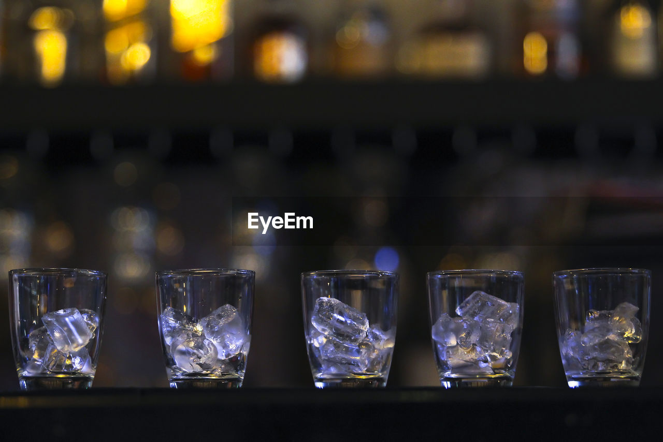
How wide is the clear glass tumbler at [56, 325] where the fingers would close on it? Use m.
approx. 0.069 meters
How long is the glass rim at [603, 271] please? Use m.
approx. 0.074 meters
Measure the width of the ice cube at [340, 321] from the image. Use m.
approx. 0.027 meters
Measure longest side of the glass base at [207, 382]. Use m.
approx. 0.053 meters
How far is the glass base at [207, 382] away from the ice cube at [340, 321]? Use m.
approx. 0.107 meters
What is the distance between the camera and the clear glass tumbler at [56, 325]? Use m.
approx. 0.896 meters
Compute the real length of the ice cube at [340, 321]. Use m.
approx. 0.043 meters
